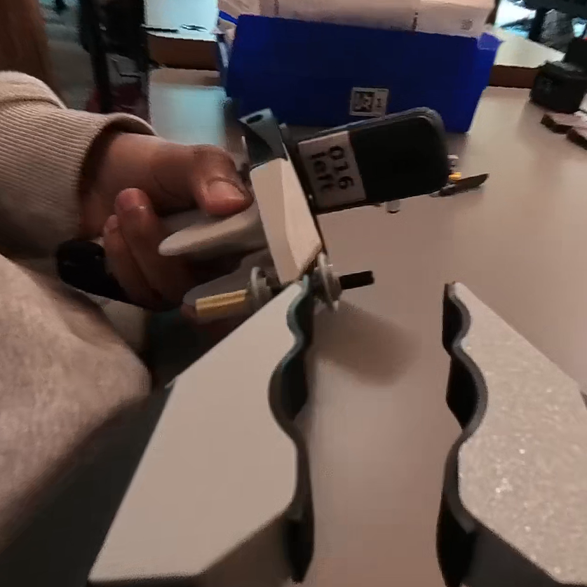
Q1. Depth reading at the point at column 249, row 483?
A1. 75 mm

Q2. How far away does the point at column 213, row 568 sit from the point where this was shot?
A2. 64 mm

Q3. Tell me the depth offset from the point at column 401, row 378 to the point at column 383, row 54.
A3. 272 mm

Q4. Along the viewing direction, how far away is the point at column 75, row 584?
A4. 65 mm

